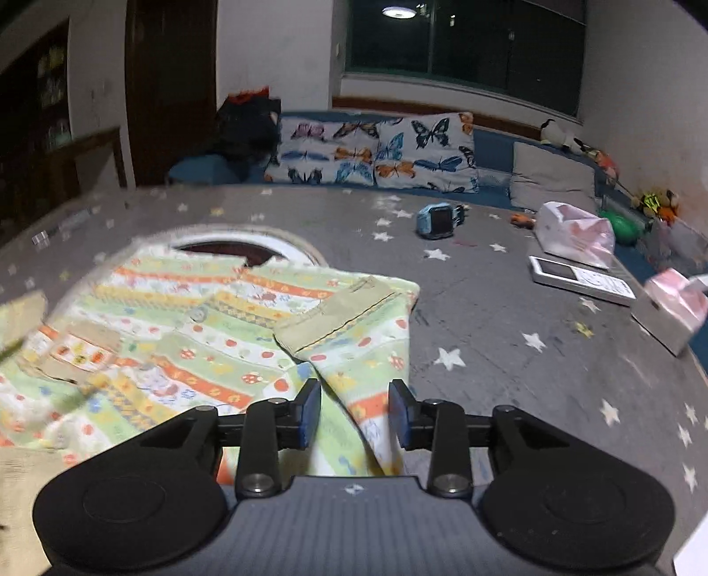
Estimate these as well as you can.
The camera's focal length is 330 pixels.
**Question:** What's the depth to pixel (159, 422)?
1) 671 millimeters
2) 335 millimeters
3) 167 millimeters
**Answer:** 3

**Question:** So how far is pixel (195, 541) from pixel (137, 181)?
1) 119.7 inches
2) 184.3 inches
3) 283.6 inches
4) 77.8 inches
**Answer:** 1

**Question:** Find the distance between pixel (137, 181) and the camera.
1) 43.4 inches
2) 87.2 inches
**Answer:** 2

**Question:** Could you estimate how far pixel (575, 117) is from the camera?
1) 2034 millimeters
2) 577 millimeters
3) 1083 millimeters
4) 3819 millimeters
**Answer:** 1

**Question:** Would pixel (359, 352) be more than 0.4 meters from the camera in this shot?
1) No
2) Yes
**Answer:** 1

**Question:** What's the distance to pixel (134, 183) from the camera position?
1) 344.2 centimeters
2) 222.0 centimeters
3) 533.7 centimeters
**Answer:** 2

